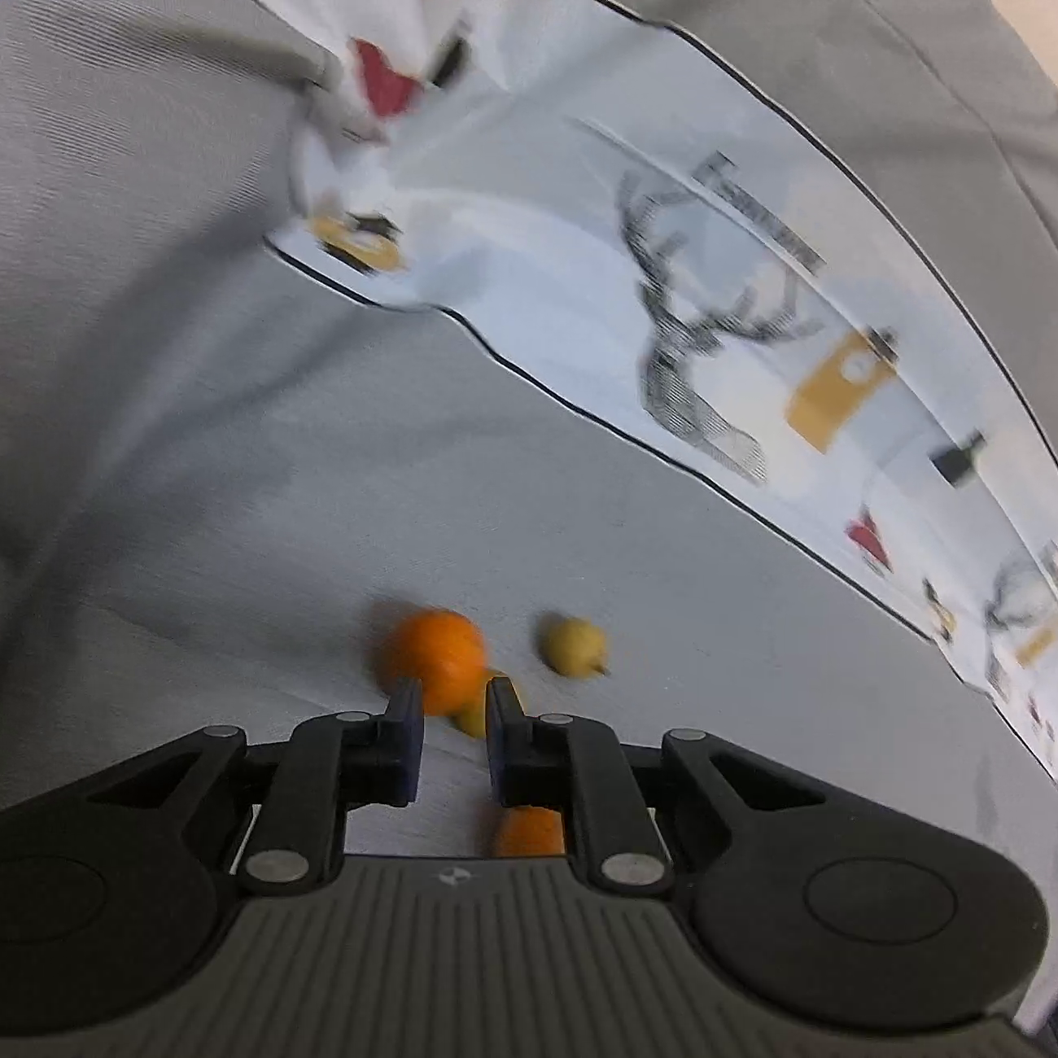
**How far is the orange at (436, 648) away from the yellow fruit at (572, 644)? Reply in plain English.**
Best guess: 7.3 centimetres.

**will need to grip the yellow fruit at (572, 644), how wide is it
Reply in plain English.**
It's about 2.9 centimetres across.

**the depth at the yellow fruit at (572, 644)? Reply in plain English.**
Close to 25.3 centimetres.

